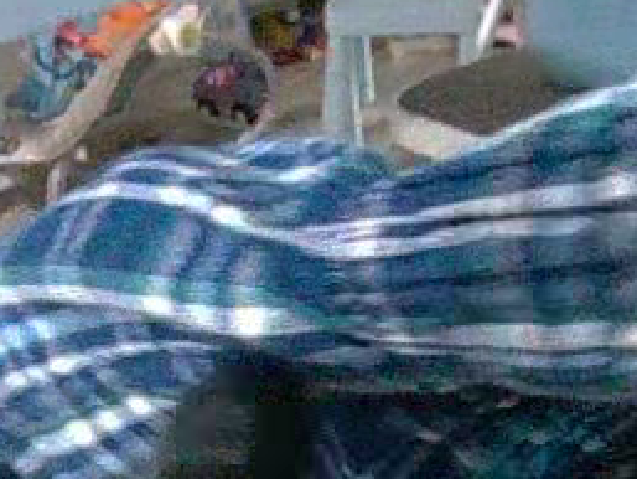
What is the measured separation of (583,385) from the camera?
70 mm

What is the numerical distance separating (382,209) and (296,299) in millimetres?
10

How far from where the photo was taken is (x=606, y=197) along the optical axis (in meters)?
0.066

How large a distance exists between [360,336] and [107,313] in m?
0.036

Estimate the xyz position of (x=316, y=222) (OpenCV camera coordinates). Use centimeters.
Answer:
(0.0, -0.1, 8.8)

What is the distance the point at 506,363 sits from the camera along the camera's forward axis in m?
0.073

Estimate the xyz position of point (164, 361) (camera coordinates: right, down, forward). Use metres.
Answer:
(-0.016, 0.013, 0.105)

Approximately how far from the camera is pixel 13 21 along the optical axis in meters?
0.519

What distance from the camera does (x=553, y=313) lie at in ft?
0.225

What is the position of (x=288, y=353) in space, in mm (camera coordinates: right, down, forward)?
(-3, 10, 87)

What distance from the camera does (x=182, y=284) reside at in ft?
0.310

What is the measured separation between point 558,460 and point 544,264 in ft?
0.115

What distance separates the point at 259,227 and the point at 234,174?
0.040ft

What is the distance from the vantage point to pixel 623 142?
6.6 centimetres

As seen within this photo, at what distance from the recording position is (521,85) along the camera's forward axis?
102.8 centimetres

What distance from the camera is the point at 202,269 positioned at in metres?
0.093
